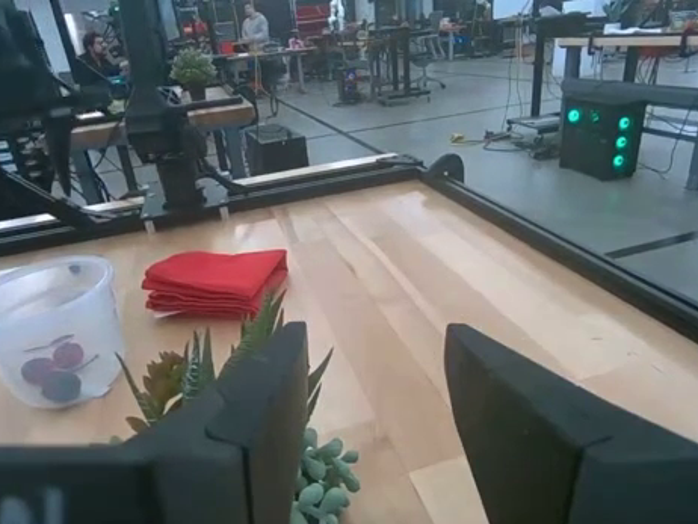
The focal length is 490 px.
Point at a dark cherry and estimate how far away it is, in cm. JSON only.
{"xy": [62, 384], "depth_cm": 36.7}
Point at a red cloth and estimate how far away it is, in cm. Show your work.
Position in the image: (204, 284)
Edges: (142, 286), (283, 282)
Apparent span = √((283 − 142)² + (286 − 282)²) = 141 px
Real span ≈ 13.9 cm
Depth = focal length × real span ÷ apparent span = 490 × 13.9 ÷ 141 = 48.3 cm
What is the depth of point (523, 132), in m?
3.904
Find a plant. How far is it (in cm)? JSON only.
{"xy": [194, 70], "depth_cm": 244.5}
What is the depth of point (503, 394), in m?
0.074
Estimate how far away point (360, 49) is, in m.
4.572
